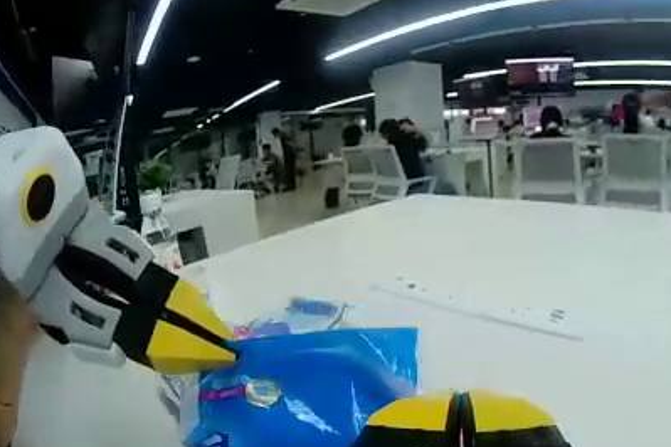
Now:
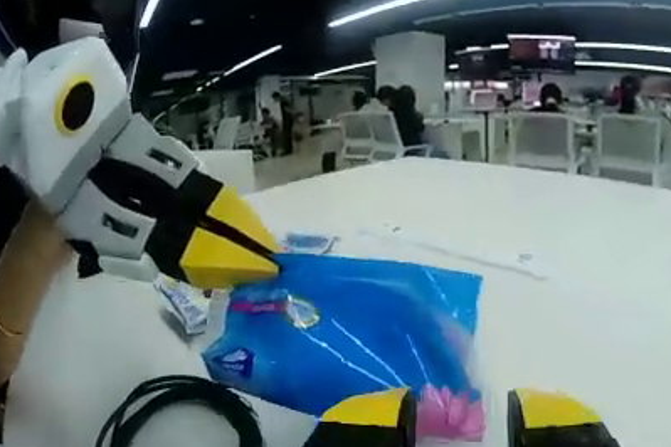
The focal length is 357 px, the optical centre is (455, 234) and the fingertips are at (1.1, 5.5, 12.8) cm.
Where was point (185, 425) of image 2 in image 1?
out of view
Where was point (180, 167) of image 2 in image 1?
[137, 258]
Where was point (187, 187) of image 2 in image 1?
[145, 279]
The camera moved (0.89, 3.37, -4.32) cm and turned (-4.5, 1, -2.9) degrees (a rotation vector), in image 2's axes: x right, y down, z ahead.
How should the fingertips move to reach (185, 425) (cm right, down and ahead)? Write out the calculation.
Same point in image 1: out of view, so can't triangulate
Estimated depth ≈ 16.4 cm
Right of the camera ≈ -18.4 cm
Down from the camera ≈ 13.1 cm
Offset = (right, down, depth) − fingertips = (-18.4, 13.1, 16.4) − (1.1, 5.5, 12.8) = (-19.5, 7.6, 3.6) cm
Between the fingers? no
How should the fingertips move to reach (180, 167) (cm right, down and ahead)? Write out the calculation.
Same point in image 1: (137, 258)
Lens distortion: too large to triangulate
Estimated depth ≈ 14.3 cm
Right of the camera ≈ -14.4 cm
Down from the camera ≈ -3.5 cm
Offset = (right, down, depth) − fingertips = (-14.4, -3.5, 14.3) − (1.1, 5.5, 12.8) = (-15.5, -9.0, 1.5) cm
Between the fingers? no
